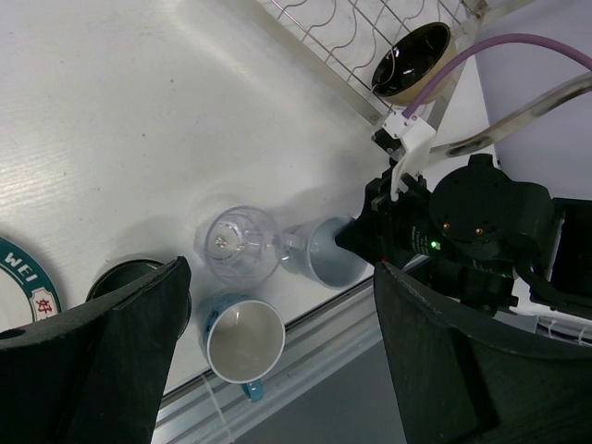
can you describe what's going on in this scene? a wrist camera looks down at a pale surface with a clear glass, a few cups and part of a green-rimmed plate on it. there's a wire rack with a bowl at the top, and another black robot arm or gripper with a purple cable reaches in from the right. the dark fingers of the camera's own gripper show at the bottom.
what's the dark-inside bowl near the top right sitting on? the bowl is on the wire rack.
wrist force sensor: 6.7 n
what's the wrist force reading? 6.7 n
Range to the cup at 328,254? I'd estimate 44.9 cm.
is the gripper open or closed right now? it's open
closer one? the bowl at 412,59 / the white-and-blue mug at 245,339 Going with the white-and-blue mug.
